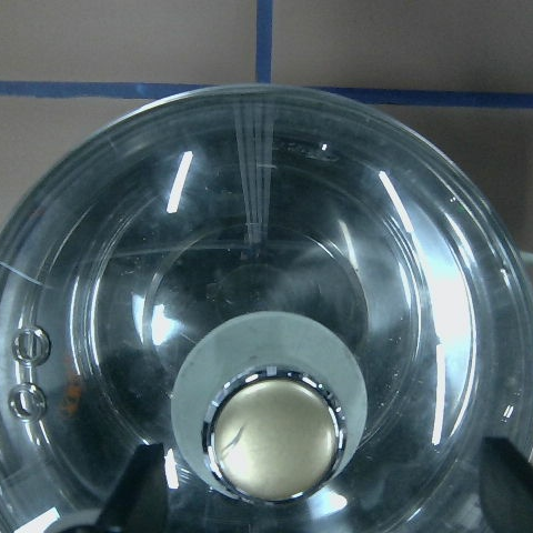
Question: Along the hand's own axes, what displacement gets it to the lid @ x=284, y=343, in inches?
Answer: 0.4 inches to the left, 1.2 inches up and 0.8 inches forward

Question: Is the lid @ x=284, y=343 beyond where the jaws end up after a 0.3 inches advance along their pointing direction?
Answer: Yes

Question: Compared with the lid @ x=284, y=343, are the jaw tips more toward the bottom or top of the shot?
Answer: Bottom

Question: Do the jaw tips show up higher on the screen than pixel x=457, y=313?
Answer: No

